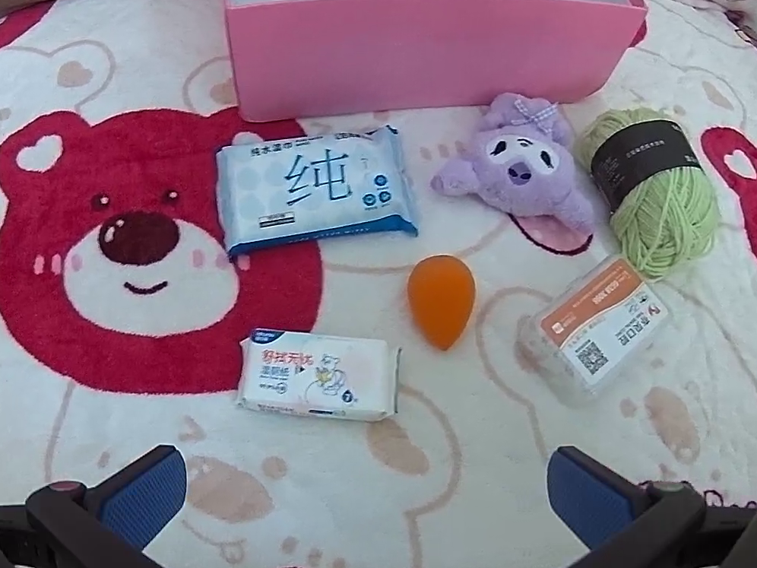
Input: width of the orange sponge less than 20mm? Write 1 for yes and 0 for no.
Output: 0
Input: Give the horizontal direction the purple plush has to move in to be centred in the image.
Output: left
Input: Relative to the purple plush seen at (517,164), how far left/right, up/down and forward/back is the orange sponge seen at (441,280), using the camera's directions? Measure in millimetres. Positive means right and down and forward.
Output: (-57, 79, -31)
